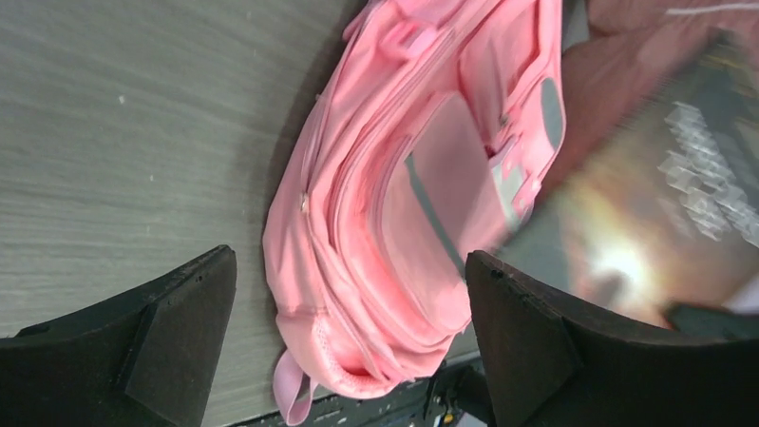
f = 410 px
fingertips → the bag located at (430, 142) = 181 mm
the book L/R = right
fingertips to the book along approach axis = 73 mm
